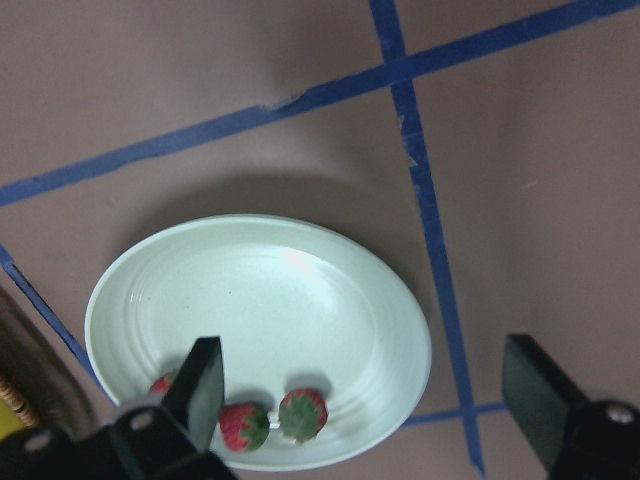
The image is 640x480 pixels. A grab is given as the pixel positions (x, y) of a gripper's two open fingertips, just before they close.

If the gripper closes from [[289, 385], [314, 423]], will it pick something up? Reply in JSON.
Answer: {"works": true}

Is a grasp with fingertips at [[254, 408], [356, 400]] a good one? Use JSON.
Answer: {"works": false, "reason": "blocked"}

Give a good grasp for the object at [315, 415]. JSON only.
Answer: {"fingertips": [[279, 372], [322, 433]]}

